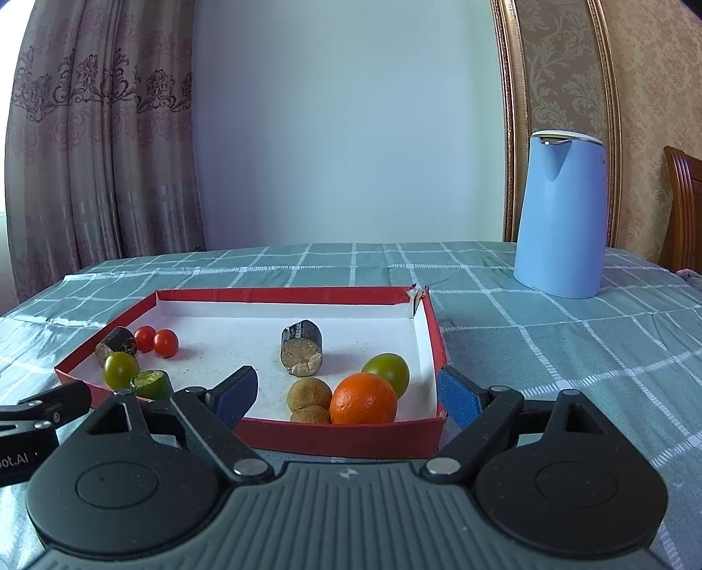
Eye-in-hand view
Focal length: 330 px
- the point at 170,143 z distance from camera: 111.0 centimetres.
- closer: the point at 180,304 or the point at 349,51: The point at 180,304.
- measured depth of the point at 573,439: 5.6 centimetres.
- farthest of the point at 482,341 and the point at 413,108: The point at 413,108.
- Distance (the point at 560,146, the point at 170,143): 134.2 centimetres.
